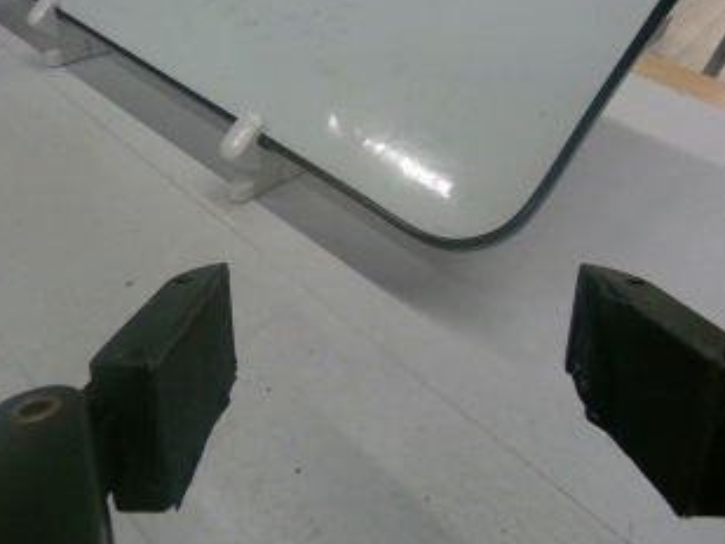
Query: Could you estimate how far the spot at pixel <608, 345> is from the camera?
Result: 86 mm.
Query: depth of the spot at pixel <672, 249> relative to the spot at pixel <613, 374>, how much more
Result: 150 mm.
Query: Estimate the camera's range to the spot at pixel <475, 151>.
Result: 181 mm.
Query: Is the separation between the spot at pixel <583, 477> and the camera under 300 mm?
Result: Yes.
